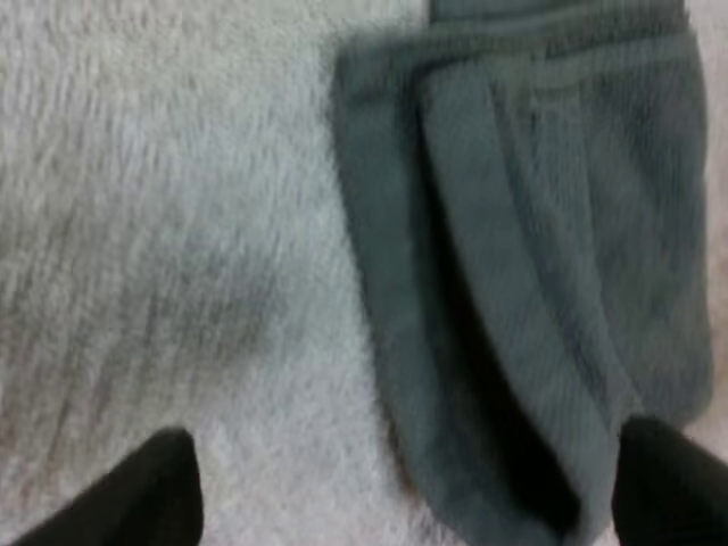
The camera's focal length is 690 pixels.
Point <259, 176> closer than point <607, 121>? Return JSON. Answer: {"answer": true}
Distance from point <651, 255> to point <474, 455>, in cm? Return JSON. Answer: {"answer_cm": 9.8}
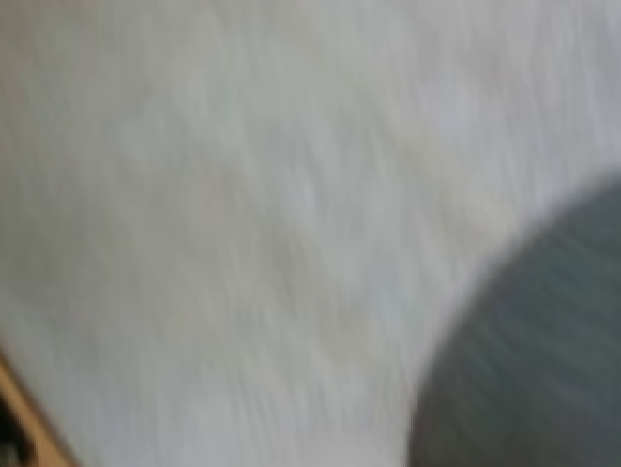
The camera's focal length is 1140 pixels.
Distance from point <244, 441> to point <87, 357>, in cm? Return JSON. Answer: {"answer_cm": 7.5}
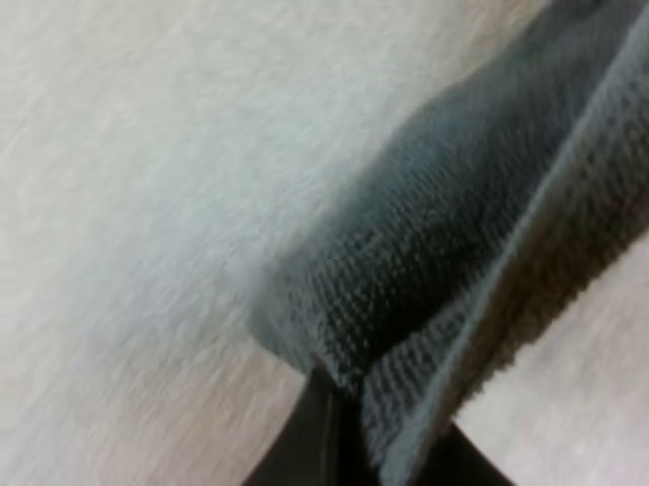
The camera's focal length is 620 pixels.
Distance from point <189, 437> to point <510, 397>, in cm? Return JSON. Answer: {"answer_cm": 18.7}
